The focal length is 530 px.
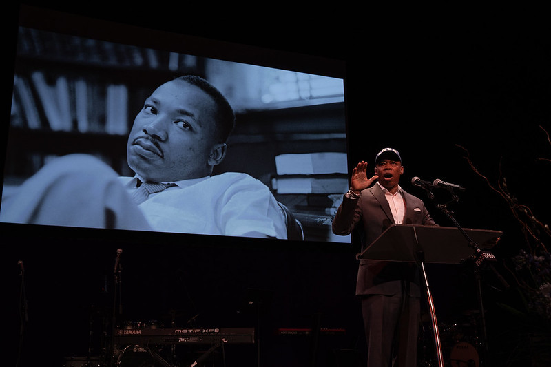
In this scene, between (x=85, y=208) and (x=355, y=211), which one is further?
(x=85, y=208)

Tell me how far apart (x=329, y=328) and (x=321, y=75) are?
2.82 metres

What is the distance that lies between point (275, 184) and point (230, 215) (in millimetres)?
580

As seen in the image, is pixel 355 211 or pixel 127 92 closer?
pixel 355 211

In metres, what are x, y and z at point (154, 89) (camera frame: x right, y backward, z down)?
(-1.22, -5.37, -0.94)

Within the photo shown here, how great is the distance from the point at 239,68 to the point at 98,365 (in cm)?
325

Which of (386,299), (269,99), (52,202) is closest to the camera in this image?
(386,299)

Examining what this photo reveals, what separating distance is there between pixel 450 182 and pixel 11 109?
4.92m

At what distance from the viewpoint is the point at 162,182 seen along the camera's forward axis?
17.0 ft

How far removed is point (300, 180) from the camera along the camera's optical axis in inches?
224

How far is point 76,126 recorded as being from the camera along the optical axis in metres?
5.02

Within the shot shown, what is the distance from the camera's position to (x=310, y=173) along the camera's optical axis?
5.75m

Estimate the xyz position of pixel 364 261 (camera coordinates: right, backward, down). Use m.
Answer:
(0.48, -2.88, 0.42)

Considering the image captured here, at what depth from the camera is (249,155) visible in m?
5.58

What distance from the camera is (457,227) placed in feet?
8.08

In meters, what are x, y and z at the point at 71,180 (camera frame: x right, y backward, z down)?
(-1.87, -4.91, -0.03)

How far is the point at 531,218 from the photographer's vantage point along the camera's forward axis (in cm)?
293

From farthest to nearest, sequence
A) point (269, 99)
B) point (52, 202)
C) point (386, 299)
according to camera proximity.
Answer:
point (269, 99), point (52, 202), point (386, 299)

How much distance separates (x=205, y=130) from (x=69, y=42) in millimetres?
1537

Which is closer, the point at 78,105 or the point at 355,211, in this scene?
the point at 355,211

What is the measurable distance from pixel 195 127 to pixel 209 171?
1.54 ft

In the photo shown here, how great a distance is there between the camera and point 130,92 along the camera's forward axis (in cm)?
527

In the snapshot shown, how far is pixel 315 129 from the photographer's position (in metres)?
5.91
